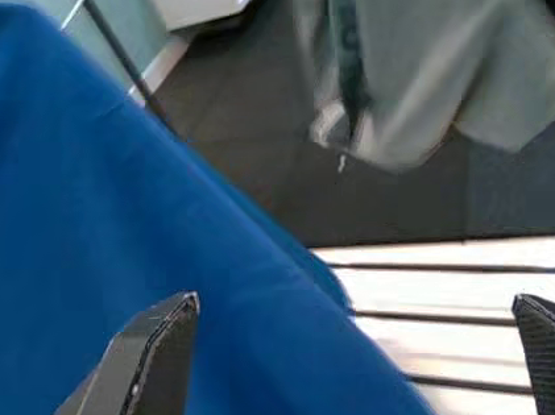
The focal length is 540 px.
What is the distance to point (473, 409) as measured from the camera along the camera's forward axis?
0.75 meters

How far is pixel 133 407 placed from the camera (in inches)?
2.92

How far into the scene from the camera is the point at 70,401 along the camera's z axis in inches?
3.07

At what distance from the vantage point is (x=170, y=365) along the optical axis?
0.299 ft

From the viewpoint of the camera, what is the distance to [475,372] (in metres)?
0.79

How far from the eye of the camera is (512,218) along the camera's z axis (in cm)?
95.7

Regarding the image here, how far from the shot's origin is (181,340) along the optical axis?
3.91 inches

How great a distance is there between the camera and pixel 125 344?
85 millimetres
